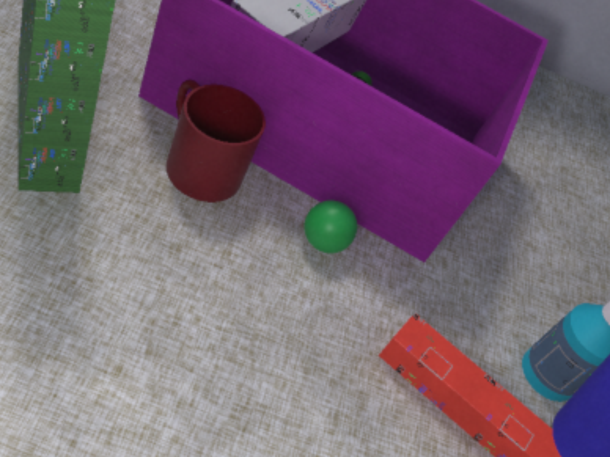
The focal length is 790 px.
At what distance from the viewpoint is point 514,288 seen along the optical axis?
0.921 metres

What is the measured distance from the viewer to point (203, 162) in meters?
0.800

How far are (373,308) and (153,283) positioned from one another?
232mm

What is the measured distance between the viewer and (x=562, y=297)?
93.8 centimetres

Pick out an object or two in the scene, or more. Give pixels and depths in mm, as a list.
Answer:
- box [66,3]: 610 mm

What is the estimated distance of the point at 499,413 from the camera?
0.759 metres

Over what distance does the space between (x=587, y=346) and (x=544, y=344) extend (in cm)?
5.6

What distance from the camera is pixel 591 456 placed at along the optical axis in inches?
20.01

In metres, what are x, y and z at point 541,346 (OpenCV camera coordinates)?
(0.243, 0.121, 0.827)

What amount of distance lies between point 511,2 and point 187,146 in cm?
62.7

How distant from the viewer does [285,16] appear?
844 millimetres

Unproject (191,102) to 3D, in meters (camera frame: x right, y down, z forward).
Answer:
(-0.119, -0.131, 0.819)

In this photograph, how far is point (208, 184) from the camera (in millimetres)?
824

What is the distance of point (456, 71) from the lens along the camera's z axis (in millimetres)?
1017
